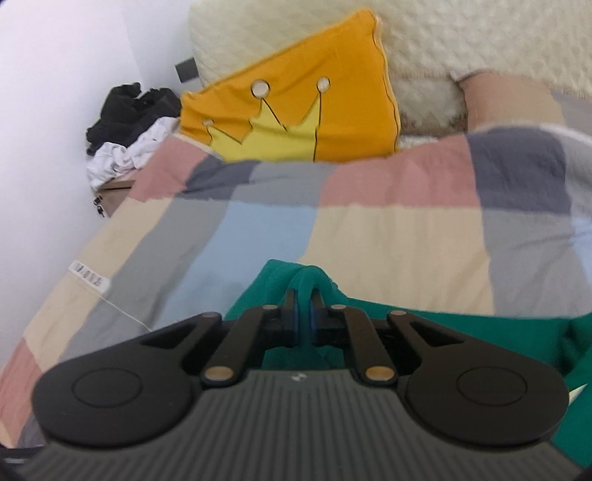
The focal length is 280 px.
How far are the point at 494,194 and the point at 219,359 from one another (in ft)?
1.321

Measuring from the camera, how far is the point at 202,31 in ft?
2.256

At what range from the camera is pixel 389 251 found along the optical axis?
1.061ft

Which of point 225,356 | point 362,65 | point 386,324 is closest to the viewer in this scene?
point 225,356

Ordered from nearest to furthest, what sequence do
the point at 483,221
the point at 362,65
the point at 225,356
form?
1. the point at 225,356
2. the point at 483,221
3. the point at 362,65

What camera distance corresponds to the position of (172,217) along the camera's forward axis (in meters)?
0.500

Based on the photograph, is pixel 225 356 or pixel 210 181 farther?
pixel 210 181

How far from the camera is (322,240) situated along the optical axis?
1.209ft

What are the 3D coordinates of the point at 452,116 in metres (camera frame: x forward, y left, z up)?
(0.573, -0.383, 0.281)

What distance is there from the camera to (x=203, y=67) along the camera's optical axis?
768 mm

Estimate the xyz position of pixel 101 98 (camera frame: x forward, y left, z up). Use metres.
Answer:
(0.821, 0.825, 0.538)

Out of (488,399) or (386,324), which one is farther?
(386,324)

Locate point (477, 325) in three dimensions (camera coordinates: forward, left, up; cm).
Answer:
(20.7, -16.6, -9.1)

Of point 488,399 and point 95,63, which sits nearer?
point 488,399

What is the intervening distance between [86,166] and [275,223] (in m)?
0.920

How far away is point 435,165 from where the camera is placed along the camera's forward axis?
39.0cm

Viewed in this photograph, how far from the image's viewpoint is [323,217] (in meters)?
0.399

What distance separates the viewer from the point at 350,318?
0.290 ft

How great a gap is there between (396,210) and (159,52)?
116.4 centimetres

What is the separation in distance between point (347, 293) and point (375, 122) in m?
0.373

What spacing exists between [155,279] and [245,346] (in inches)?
15.04

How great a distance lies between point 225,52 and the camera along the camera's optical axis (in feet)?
2.317

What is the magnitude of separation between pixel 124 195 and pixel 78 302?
542 millimetres
